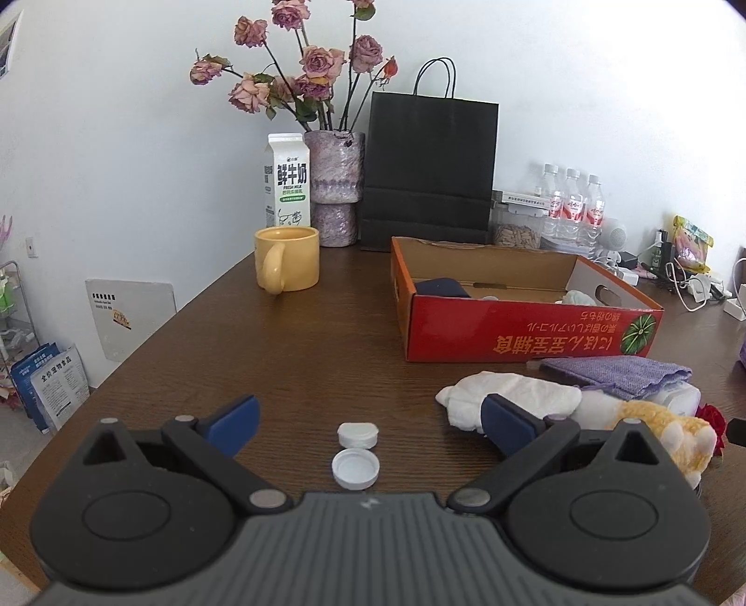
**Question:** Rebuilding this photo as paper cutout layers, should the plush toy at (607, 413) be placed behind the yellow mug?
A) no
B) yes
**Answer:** A

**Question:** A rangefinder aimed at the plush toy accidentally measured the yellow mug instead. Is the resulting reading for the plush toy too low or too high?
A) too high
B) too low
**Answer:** A

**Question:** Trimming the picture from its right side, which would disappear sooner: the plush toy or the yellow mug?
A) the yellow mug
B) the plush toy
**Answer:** B

